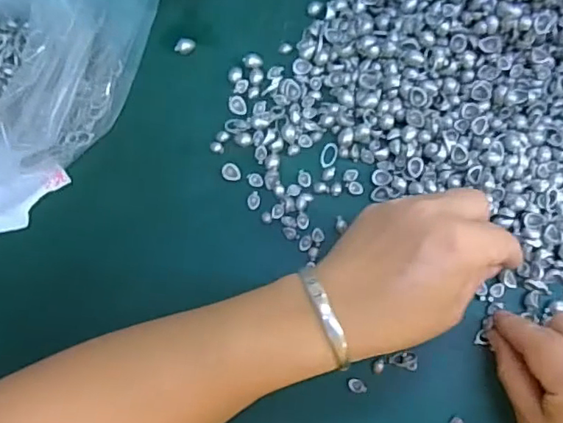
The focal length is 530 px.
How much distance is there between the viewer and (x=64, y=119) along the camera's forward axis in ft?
1.184

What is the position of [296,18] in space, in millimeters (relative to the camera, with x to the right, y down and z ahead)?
(11, -131, 374)

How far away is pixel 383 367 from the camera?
0.319 m

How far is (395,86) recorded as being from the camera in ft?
1.128

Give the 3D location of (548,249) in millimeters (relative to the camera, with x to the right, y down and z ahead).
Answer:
(165, 24, 319)

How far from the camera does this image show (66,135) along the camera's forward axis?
14.30 inches

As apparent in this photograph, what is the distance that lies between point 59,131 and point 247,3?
152mm

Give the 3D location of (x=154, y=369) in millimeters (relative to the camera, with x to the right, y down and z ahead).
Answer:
(-59, 75, 252)

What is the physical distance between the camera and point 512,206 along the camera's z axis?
1.065ft

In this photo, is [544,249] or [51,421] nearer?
[51,421]

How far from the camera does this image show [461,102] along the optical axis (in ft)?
1.123

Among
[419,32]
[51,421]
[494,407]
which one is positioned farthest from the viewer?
[419,32]

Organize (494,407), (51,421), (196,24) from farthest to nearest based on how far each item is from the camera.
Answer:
(196,24) → (494,407) → (51,421)

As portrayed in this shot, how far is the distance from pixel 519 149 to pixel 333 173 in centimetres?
11.8

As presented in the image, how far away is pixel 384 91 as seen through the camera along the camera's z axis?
34.6 cm

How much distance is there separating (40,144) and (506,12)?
0.303 metres

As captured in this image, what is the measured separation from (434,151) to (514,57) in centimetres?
7.7

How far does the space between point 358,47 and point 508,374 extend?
8.76 inches

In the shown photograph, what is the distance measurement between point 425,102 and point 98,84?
0.704ft

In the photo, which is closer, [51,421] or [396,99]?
[51,421]

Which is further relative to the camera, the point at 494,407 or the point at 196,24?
the point at 196,24

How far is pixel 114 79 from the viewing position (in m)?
0.373

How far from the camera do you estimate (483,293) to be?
1.058ft
